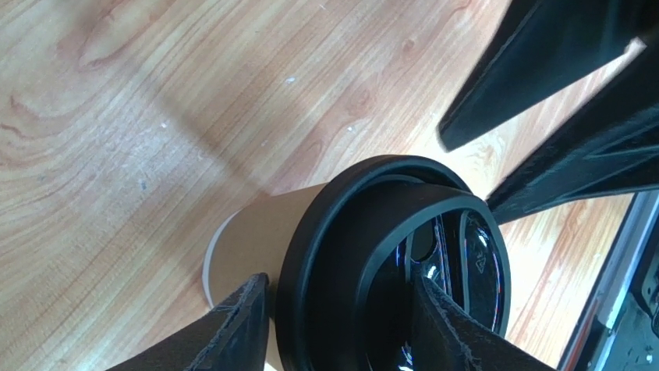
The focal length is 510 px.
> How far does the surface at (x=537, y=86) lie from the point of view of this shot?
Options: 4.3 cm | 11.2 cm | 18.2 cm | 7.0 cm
18.2 cm
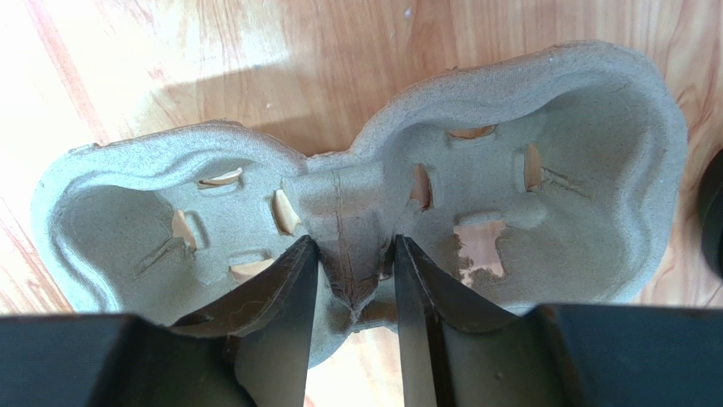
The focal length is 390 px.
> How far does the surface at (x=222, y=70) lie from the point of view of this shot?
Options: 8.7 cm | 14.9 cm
14.9 cm
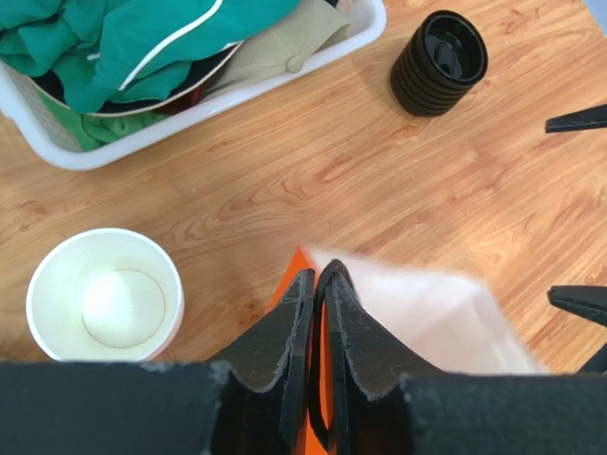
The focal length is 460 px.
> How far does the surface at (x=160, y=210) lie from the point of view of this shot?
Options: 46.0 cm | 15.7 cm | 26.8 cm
46.0 cm
